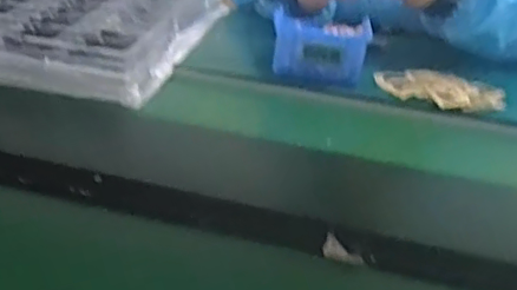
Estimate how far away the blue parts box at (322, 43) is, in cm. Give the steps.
Edges: (273, 21), (373, 36)
Real size ≈ 13.4 cm
Size in pixels = √((373 − 273)² + (36 − 21)²) = 101 px
Focal length ≈ 670 px
Distance = focal length × real size / size in pixels = 670 × 13.4 / 101 = 88.9 cm
